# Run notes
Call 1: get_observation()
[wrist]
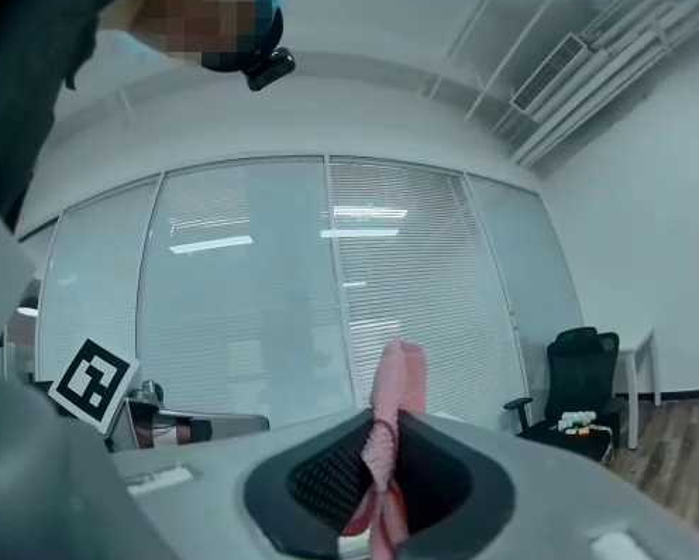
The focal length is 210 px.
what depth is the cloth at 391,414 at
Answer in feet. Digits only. 0.3
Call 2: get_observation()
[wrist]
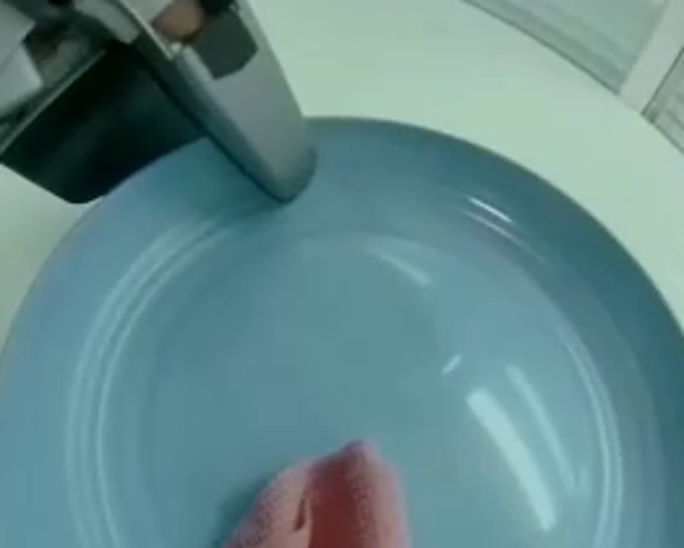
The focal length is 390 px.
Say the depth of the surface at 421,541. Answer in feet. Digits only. 0.4
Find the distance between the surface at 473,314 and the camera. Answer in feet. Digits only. 0.6
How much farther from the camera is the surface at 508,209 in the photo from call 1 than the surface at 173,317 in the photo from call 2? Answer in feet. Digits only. 4.8
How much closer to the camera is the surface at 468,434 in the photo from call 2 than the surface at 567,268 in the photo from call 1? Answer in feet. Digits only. 4.5
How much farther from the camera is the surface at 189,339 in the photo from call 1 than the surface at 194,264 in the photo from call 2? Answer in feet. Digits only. 2.5
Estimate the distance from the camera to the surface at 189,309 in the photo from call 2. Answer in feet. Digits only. 0.5
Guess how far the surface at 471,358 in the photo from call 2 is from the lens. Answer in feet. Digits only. 0.5
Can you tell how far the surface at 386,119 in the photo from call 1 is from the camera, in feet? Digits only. 5.5
